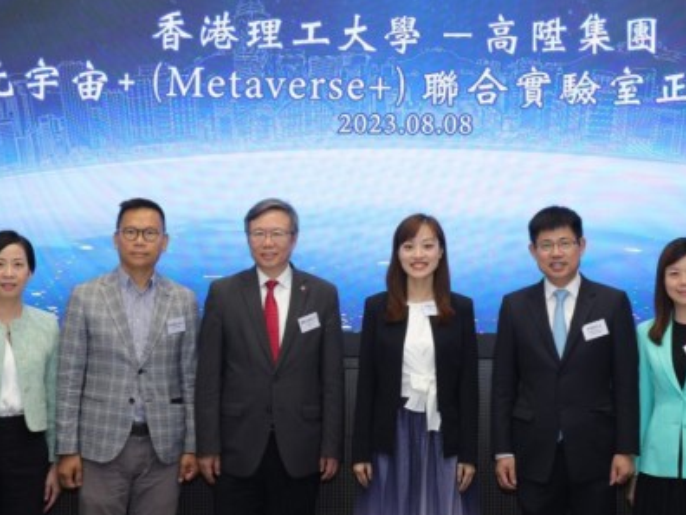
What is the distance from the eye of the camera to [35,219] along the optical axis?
5.49 m

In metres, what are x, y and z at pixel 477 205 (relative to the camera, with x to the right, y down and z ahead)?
(0.61, -0.23, 5.38)

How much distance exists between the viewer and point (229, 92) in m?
5.49

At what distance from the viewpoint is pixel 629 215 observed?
5.29 metres

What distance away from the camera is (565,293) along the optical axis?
442 centimetres

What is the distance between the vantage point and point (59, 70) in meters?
5.49

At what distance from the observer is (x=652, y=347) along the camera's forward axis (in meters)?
4.19

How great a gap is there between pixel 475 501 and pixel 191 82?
2294mm

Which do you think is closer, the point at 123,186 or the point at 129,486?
the point at 129,486

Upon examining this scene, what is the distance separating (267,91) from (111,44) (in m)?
0.73

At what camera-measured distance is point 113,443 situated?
175 inches

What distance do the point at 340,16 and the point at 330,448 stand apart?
2.04 m

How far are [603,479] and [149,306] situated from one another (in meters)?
1.81

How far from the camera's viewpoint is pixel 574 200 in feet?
17.5

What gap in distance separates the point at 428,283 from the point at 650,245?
1.32 metres

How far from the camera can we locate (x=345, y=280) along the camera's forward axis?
17.7 feet

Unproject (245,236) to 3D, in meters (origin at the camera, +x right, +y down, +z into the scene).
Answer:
(-0.44, -0.09, 5.47)

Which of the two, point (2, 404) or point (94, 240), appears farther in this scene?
point (94, 240)

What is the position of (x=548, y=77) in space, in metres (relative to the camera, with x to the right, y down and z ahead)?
(0.93, -0.82, 5.37)

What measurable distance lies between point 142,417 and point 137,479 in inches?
9.8

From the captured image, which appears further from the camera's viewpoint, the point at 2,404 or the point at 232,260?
the point at 232,260
